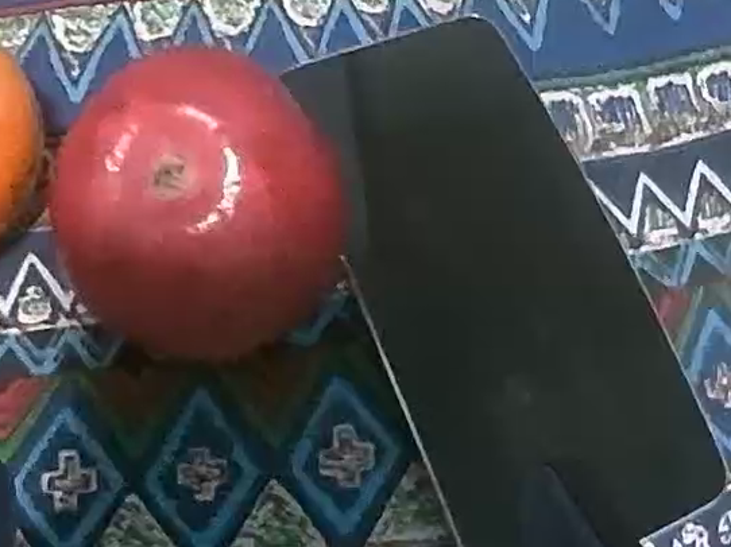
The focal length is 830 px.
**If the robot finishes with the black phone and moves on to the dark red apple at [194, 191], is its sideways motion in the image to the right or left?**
left

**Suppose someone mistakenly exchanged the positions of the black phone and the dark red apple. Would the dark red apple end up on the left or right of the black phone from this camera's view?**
right

